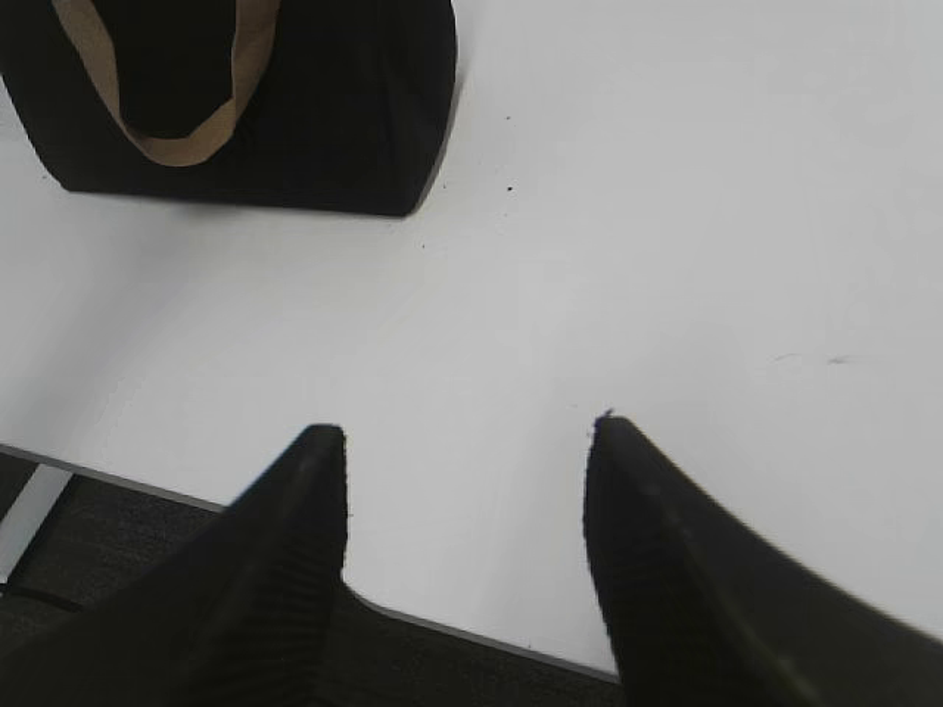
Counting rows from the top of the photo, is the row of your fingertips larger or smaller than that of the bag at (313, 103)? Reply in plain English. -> The row number is larger for the fingertips.
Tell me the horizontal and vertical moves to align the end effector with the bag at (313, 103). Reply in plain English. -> Needs 0.083 m to the left and 0.017 m up to point at the bag.
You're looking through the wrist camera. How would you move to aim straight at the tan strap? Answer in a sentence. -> Slide 0.103 m to the left and 0.060 m up.
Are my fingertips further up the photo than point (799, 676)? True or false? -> True.
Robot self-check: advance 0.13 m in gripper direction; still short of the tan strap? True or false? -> True.
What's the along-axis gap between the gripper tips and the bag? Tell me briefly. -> 0.337 m more.
